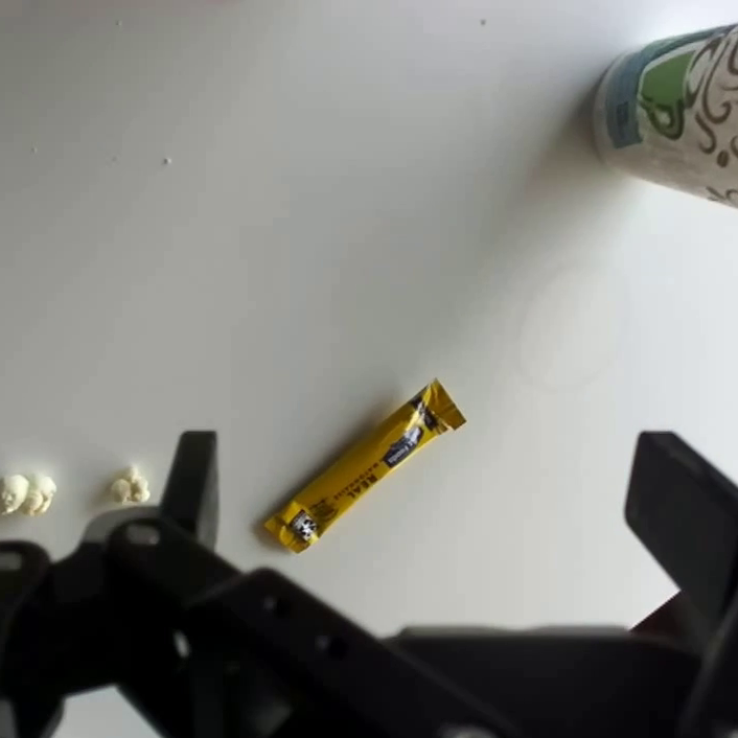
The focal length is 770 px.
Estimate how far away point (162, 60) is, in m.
0.286
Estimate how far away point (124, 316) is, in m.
0.315
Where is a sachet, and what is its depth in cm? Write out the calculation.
Location: (365, 468)
Edges: (274, 540), (452, 398)
Size in the image = √((452 - 274)² + (540 - 398)²) = 228 px
True size ≈ 11.0 cm
Distance = focal length × true size / size in the image = 770 × 11.0 / 228 = 37.1 cm
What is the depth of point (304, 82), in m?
0.307
